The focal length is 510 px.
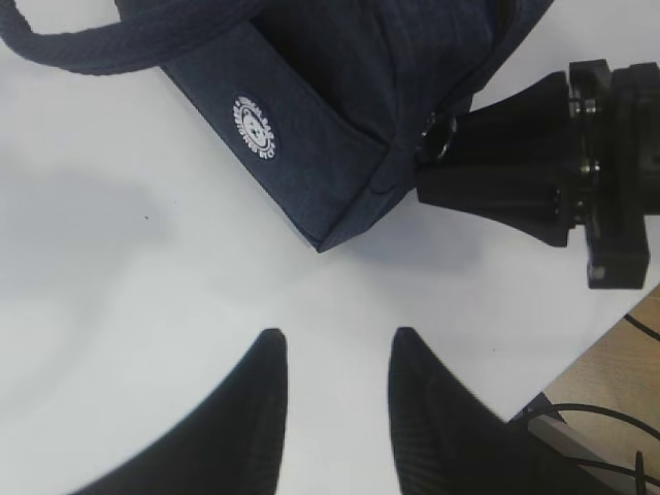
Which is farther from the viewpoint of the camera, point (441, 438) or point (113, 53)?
point (113, 53)

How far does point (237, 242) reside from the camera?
0.32 metres

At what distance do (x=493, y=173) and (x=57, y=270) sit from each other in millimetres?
249

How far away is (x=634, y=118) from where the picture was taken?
0.564ft

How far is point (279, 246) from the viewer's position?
32.3 centimetres

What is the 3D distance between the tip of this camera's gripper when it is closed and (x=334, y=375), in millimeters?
194

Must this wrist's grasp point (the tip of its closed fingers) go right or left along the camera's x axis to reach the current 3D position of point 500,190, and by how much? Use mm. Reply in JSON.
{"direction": "right", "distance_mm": 64}

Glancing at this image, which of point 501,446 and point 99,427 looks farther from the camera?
point 99,427

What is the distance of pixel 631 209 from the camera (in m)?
0.17

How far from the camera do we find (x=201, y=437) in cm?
7.4

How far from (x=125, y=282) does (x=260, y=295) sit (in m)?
0.08

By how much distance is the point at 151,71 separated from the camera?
1.126ft

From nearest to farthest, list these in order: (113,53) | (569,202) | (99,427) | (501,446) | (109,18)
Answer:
(501,446) < (113,53) < (569,202) < (99,427) < (109,18)

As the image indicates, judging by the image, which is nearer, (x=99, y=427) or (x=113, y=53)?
(x=113, y=53)

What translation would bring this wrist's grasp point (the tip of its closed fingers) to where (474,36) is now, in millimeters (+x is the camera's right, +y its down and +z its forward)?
(46, -101, 54)

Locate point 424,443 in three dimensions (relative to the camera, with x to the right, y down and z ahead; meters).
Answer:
(0.015, 0.035, 0.083)

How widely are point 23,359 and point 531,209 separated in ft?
0.90

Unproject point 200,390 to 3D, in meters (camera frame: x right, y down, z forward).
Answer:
(-0.075, 0.092, 0.293)

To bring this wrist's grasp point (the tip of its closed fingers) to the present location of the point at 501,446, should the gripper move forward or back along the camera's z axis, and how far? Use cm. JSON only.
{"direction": "back", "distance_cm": 4.8}

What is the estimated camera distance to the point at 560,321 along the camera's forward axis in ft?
1.11

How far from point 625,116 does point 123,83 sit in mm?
295

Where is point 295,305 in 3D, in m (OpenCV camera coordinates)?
(-0.022, 0.047, 0.314)

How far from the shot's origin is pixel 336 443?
0.30 metres

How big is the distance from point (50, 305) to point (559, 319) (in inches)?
12.47

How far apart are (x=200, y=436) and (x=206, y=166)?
0.895 ft

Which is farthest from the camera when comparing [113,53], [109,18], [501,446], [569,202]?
[109,18]

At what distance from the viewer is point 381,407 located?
305mm
